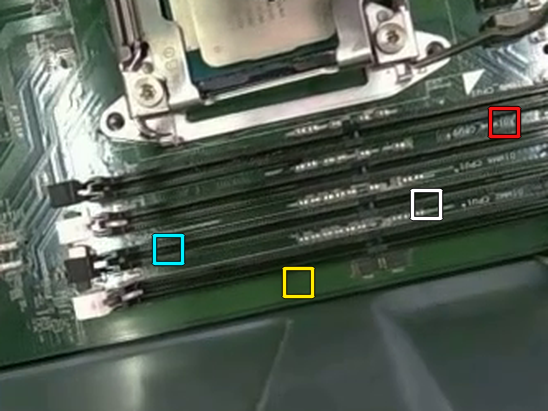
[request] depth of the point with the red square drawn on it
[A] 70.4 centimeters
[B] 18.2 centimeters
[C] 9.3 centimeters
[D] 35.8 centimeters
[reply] B
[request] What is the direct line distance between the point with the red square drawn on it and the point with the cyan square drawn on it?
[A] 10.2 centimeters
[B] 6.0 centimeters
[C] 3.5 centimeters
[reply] A
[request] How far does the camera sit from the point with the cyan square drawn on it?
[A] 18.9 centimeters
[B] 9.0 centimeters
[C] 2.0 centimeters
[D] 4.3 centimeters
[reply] A
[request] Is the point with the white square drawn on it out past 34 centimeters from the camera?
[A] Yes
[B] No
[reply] B
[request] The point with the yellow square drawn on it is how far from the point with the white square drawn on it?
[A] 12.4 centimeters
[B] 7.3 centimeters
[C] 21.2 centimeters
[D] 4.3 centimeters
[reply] D
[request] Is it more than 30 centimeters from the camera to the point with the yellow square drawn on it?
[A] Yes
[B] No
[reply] B
